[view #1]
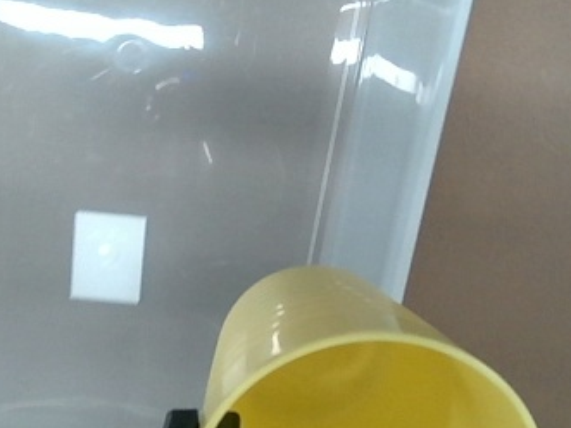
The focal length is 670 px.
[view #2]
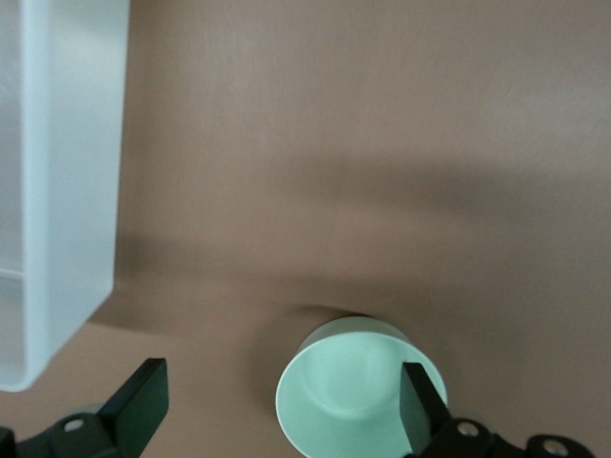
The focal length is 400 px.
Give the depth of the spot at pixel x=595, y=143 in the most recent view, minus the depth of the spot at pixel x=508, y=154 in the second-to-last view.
-8.7 centimeters
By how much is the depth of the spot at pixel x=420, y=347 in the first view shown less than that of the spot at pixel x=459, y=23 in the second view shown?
4.3 centimeters
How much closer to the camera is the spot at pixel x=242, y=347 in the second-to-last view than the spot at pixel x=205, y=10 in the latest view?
9.4 centimeters
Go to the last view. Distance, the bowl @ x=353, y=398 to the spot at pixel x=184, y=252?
18.1 centimeters
